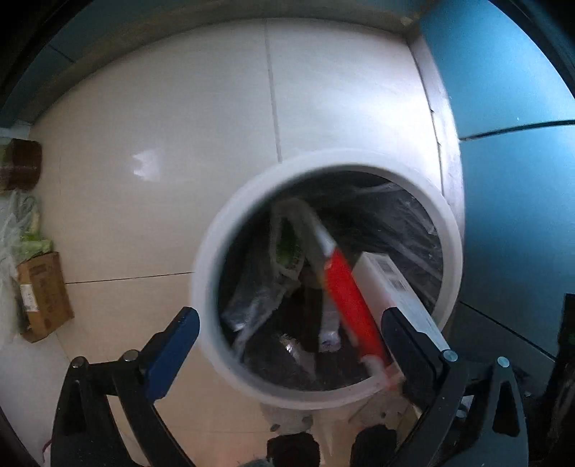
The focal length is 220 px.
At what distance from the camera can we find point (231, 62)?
34.3cm

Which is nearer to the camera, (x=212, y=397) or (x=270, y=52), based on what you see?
(x=270, y=52)

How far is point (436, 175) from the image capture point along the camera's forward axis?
0.366 metres

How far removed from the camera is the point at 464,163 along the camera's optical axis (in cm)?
30.4

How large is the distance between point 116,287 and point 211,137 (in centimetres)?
39.9

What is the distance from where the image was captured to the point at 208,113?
1.185ft

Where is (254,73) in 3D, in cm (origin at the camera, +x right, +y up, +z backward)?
(-7.3, 35.0, -35.6)

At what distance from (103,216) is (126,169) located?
0.124m

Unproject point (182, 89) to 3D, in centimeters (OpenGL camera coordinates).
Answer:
(-22.6, 31.9, -34.2)

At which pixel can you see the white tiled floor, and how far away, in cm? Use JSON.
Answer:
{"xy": [161, 144], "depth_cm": 36.0}

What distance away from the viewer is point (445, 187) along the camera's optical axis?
0.345 meters

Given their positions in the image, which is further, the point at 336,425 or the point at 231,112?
the point at 336,425

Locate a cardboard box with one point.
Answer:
(43, 295)

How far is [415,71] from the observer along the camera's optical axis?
0.321m

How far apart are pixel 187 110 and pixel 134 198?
21.0 cm

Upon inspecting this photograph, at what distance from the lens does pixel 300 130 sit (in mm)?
391

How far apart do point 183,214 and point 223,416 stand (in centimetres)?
57.1

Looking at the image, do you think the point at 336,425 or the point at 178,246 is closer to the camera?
the point at 178,246

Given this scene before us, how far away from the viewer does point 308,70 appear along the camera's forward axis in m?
0.365

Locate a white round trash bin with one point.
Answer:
[215,273]
